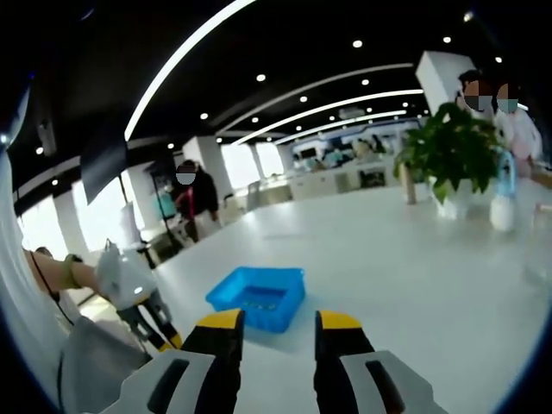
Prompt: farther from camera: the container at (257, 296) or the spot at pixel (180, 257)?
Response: The spot at pixel (180, 257), by depth.

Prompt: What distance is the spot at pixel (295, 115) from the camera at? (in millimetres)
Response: About 4214 millimetres.

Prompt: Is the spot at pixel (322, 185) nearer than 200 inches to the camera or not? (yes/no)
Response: Yes

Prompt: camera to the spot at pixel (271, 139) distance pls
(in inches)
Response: The depth is 187.4 inches.

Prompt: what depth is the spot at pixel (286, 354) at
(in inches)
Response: Depth: 8.5 inches.

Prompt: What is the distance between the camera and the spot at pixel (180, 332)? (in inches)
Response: The spot at pixel (180, 332) sits about 11.6 inches away.

